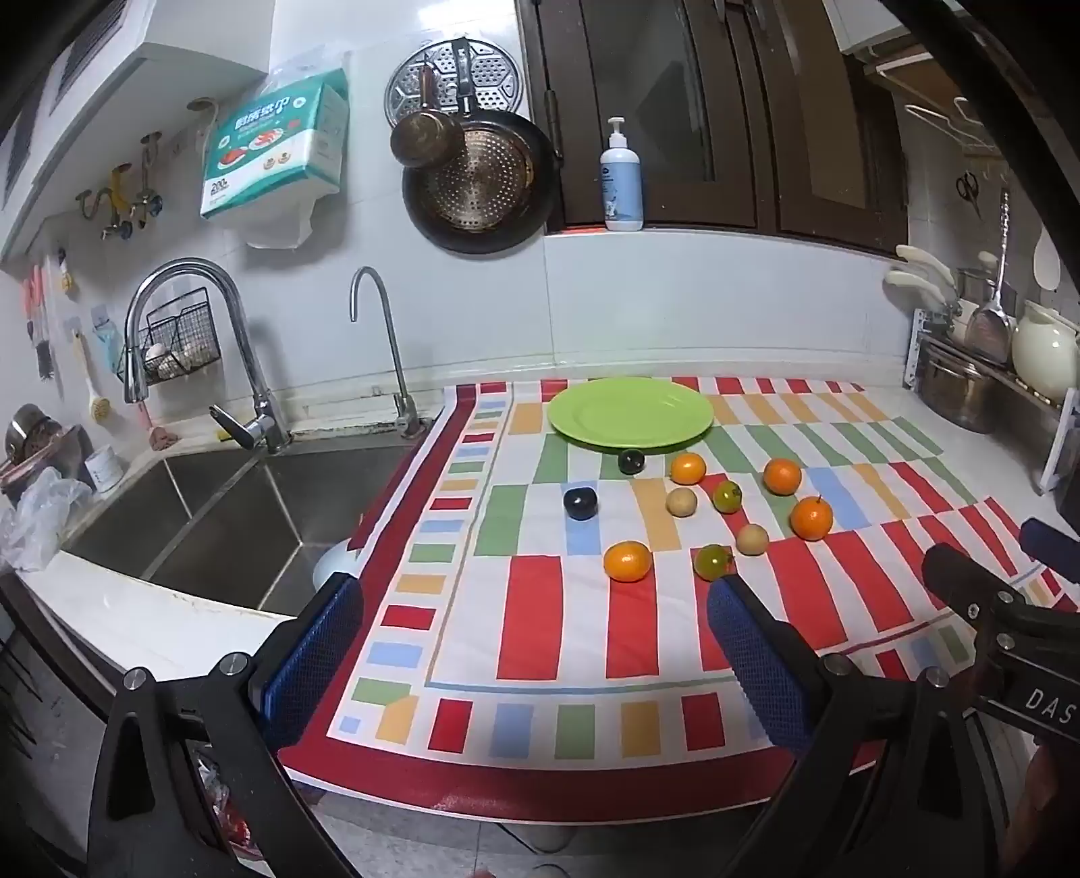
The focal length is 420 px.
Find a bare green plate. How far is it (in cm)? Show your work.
Position in the image: (630, 412)
Edges: (547, 415), (714, 415)
Apparent span = 714 − 547 = 167 px
True span ≈ 21.7 cm
Depth = focal length × true span / apparent span = 420 × 21.7 / 167 = 54.6 cm
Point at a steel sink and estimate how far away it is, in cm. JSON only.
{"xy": [223, 514], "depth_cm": 51.4}
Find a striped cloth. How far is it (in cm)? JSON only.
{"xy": [534, 608], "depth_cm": 28.8}
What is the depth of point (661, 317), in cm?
59.7
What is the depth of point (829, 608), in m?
0.238
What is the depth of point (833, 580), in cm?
25.9
